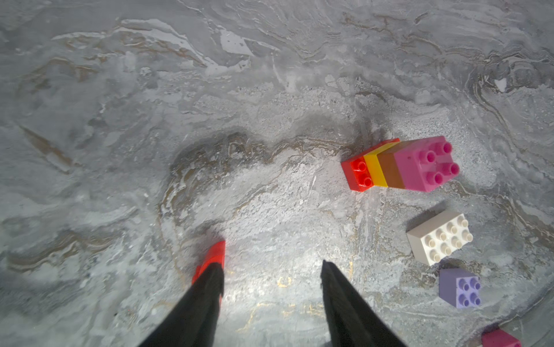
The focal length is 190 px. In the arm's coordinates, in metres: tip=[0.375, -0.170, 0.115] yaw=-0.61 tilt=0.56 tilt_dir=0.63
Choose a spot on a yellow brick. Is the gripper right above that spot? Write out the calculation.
Yellow brick: at (372, 162)
Where the gripper would land: (252, 224)
Offset right in the picture ≈ 0.111 m
Offset up in the picture ≈ 0.057 m
Picture right, in the arm's axes = (cos(yaw), sin(yaw)) = (cos(-0.61), sin(-0.61)) = (0.820, -0.573)
Picture up, in the arm's axes = (-sin(yaw), cos(yaw)) = (0.573, 0.820)
Move = offset right × picture right + offset up × picture up = 0.111 × (0.820, -0.573) + 0.057 × (0.573, 0.820) = (0.124, -0.017) m
Goal = tip + move = (0.375, -0.170) + (0.124, -0.017) = (0.499, -0.187) m
Distance to move = √(0.124² + (-0.017)²) = 0.125 m
Lined up (within 0.02 m)? 0.125 ≥ 0.02, so no
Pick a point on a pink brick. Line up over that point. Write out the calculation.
Pink brick: at (428, 168)
Where the gripper would land: (252, 224)
Offset right in the picture ≈ 0.123 m
Offset up in the picture ≈ 0.049 m
Picture right, in the arm's axes = (cos(yaw), sin(yaw)) = (cos(-0.61), sin(-0.61)) = (0.820, -0.573)
Picture up, in the arm's axes = (-sin(yaw), cos(yaw)) = (0.573, 0.820)
Move = offset right × picture right + offset up × picture up = 0.123 × (0.820, -0.573) + 0.049 × (0.573, 0.820) = (0.129, -0.030) m
Goal = tip + move = (0.375, -0.170) + (0.129, -0.030) = (0.504, -0.200) m
Distance to move = √(0.129² + (-0.030)²) = 0.132 m
Lined up before moving (within 0.02 m)? 0.132 ≥ 0.02, so no
